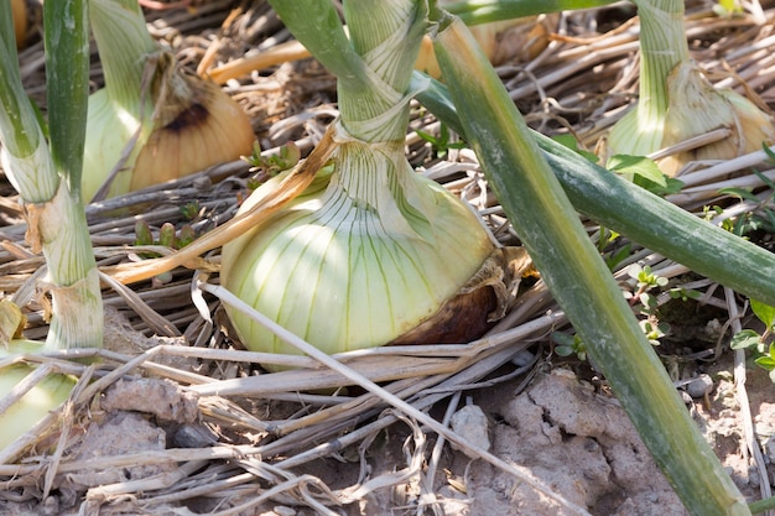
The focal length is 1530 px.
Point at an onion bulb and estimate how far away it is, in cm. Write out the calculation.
Position in the image: (353, 254)
Endpoints: (227, 308), (469, 212)
Apparent size = sqrt((469 - 227)^2 + (308 - 212)^2) = 260 px
True size ≈ 9.1 cm
Depth = focal length * true size / apparent size = 1530 * 9.1 / 260 = 53.5 cm
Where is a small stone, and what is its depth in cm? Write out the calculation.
Position in the image: (472, 426)
Endpoints: (459, 410), (488, 451)
Apparent size = sqrt((488 - 459)^2 + (451 - 410)^2) = 50 px
True size ≈ 1.7 cm
Depth = focal length * true size / apparent size = 1530 * 1.7 / 50 = 52.0 cm
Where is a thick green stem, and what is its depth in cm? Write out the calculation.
Position in the image: (69, 274)
Endpoints: (62, 183), (81, 347)
Apparent size = sqrt((81 - 62)^2 + (347 - 183)^2) = 165 px
True size ≈ 5.4 cm
Depth = focal length * true size / apparent size = 1530 * 5.4 / 165 = 50.1 cm
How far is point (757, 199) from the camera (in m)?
0.590
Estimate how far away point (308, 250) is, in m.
0.529
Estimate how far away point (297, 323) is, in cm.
52.2
